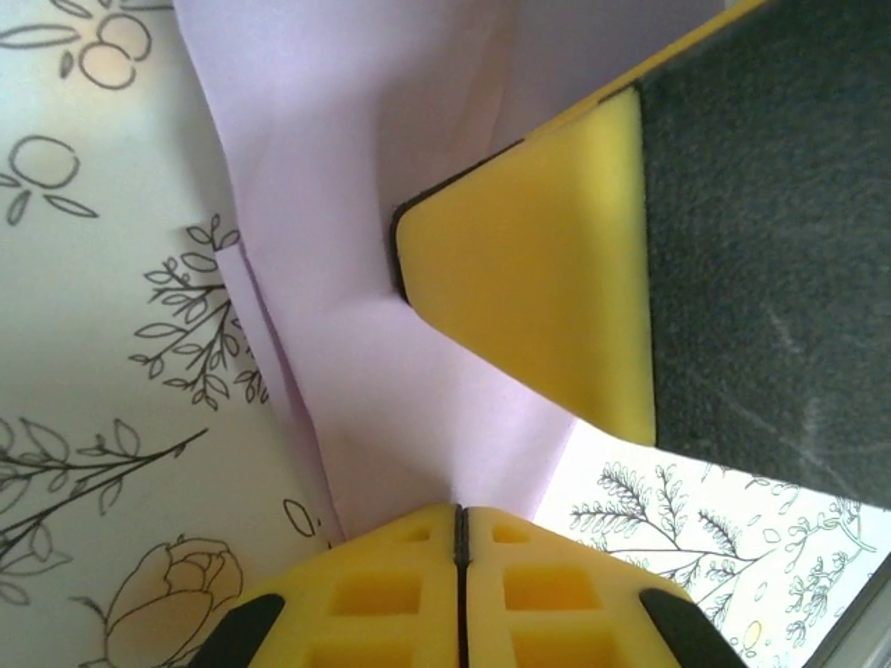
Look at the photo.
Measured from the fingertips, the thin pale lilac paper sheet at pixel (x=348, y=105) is 0.07m away.
